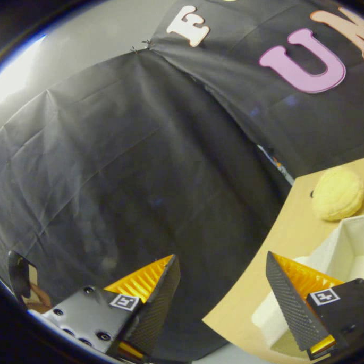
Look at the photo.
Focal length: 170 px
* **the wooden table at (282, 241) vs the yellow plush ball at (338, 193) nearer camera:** yellow plush ball
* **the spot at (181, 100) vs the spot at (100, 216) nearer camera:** spot at (100, 216)
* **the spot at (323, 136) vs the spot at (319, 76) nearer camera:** spot at (319, 76)
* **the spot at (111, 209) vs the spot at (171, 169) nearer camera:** spot at (111, 209)
